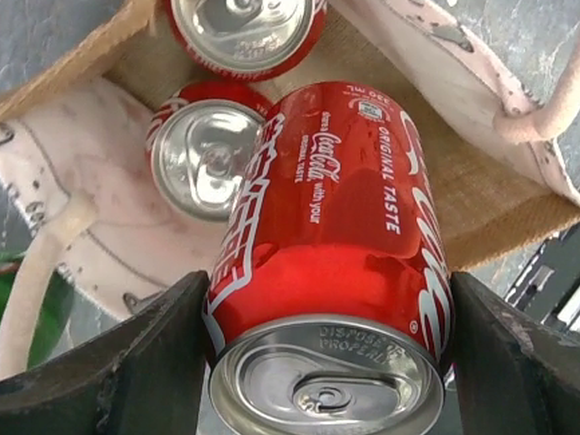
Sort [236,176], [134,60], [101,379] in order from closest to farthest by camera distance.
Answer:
[101,379] < [236,176] < [134,60]

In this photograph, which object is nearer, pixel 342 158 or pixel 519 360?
pixel 519 360

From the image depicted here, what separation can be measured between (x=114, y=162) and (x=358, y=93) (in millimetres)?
130

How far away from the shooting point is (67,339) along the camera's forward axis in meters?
0.38

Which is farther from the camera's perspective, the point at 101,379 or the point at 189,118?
the point at 189,118

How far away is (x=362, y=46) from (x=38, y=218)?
0.19 meters

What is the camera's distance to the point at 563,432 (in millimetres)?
67

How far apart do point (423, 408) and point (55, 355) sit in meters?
0.33

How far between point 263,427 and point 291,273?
42 millimetres

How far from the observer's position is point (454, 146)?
303 millimetres

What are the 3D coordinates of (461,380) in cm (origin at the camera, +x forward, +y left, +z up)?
(12.3, -4.1, -4.0)

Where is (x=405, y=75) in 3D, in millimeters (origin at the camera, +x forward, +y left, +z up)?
(283, -64, 78)

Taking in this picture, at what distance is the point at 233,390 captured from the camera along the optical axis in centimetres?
12.2

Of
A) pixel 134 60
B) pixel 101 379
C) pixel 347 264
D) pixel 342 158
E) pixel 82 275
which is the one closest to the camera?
pixel 101 379

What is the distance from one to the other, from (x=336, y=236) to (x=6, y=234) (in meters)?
0.31

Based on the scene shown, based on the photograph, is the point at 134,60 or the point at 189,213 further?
the point at 134,60

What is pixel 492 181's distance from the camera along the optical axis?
23.9 centimetres

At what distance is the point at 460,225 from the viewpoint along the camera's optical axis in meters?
0.23

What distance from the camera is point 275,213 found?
13.0 cm

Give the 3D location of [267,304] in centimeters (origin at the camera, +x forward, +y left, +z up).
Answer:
(11.2, 0.5, -1.8)

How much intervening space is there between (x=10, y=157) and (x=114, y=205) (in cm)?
5.0

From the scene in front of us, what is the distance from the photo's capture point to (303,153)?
0.486 ft

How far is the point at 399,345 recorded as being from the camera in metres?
0.11
